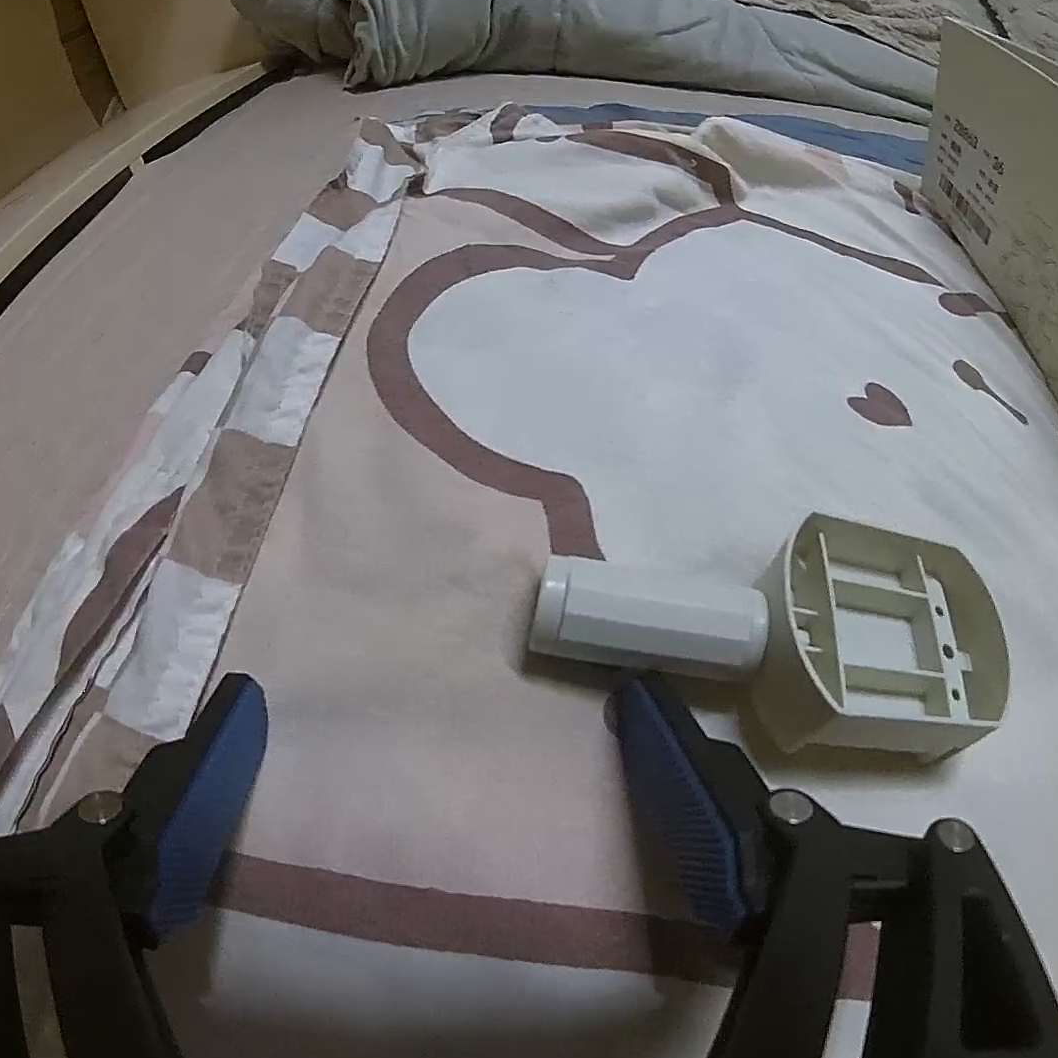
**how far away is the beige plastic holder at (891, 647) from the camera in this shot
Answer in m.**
I'd estimate 0.104 metres.

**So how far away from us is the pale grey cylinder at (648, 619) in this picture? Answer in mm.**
Around 106 millimetres.

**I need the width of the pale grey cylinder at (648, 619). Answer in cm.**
I'd say 1.8 centimetres.

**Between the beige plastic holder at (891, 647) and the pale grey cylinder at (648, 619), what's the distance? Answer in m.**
My estimate is 0.060 metres.

